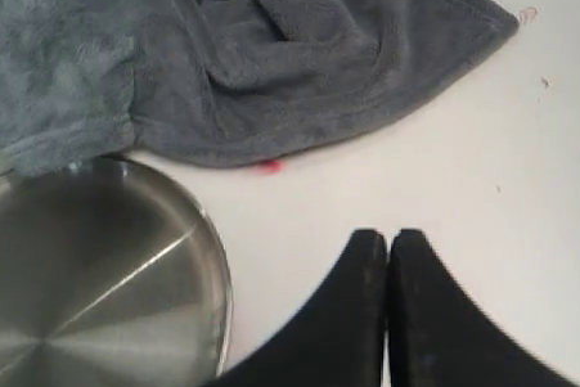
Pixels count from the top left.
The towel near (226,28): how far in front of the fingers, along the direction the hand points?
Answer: 42.9 centimetres
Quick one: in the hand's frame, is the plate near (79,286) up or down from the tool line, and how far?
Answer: down by 18.0 centimetres
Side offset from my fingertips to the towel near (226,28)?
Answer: left by 12.4 centimetres
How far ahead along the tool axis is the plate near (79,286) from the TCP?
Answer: 27.7 centimetres
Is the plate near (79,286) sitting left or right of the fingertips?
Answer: left
